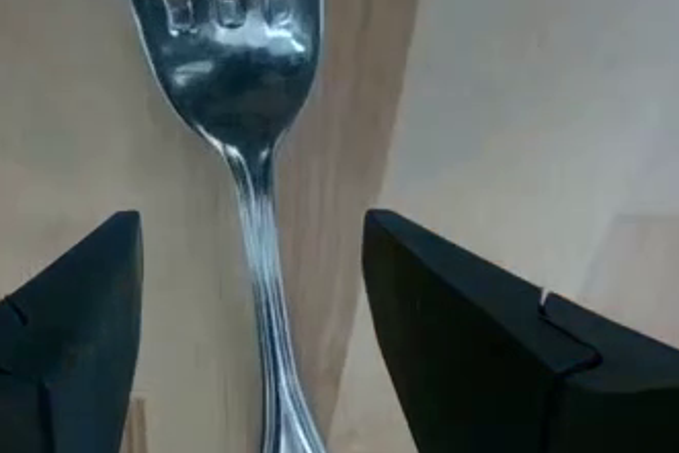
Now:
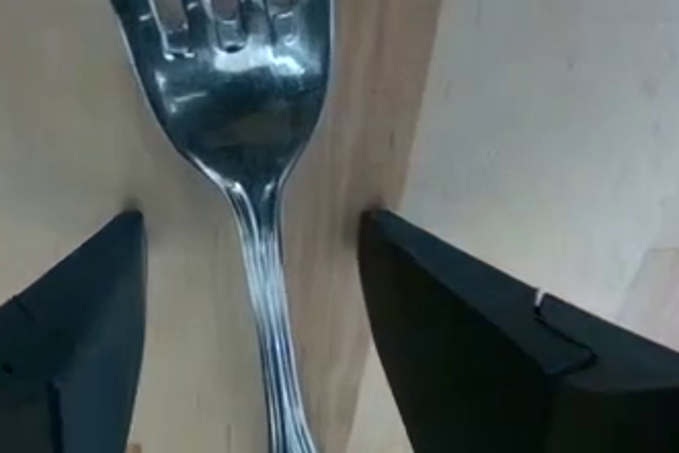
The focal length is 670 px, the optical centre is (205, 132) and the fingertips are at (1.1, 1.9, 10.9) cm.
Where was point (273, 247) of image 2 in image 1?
[268, 211]
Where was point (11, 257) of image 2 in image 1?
[26, 219]
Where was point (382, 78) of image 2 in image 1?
[367, 56]
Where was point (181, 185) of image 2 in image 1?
[183, 150]
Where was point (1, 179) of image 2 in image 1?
[18, 143]
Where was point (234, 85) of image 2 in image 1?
[233, 59]
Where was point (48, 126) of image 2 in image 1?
[62, 95]
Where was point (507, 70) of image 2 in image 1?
[481, 50]
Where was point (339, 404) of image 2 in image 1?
[329, 366]
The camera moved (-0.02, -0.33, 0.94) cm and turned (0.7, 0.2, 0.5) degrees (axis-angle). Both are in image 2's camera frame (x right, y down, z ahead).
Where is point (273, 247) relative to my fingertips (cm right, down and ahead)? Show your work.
In image 1: (268, 211)
Lens distortion: small
Without the rotation = (268, 211) rotated by (-0.7, -0.2, -0.5) degrees = (266, 219)
Shift in y = 219 - 247 = -28 px
Pixels from centre = 219 - 132 = 87 px
Depth = (focal length * move down - pixels from centre * move ahead) / shift = (670 * (-0.33) - 87 * 0.94) / (-28) = (-221.1 - 81.78) / (-28) = -302.88 / (-28) = 10.8 cm
Right of the camera = (x - centre x) * depth / focal length = (273 - 205) * 10.8 / 670 = 1.1 cm
Down from the camera = (y - centre y) * depth / focal length = (247 - 132) * 10.8 / 670 = 1.9 cm
From the fingertips = (right, down, depth) - fingertips = (1.1, 1.9, 10.8) - (1.1, 1.9, 10.9) = (0.0, 0.0, -0.1) cm
Between the fingers? yes
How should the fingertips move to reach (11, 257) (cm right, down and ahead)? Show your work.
In image 1: (26, 219)
Lens distortion: small
Without the rotation = (26, 219) rotated by (-0.7, -0.2, -0.5) degrees = (24, 229)
Shift in y = 229 - 257 = -28 px
Pixels from centre = 229 - 132 = 97 px
Depth = (focal length * move down - pixels from centre * move ahead) / shift = (670 * (-0.33) - 97 * 0.94) / (-28) = (-221.1 - 91.18) / (-28) = -312.28 / (-28) = 11.2 cm
Right of the camera = (x - centre x) * depth / focal length = (11 - 205) * 11.2 / 670 = -3.2 cm
Down from the camera = (y - centre y) * depth / focal length = (257 - 132) * 11.2 / 670 = 2.1 cm
From the fingertips = (right, down, depth) - fingertips = (-3.2, 2.1, 11.2) - (1.1, 1.9, 10.9) = (-4.3, 0.2, 0.3) cm
Between the fingers? maybe
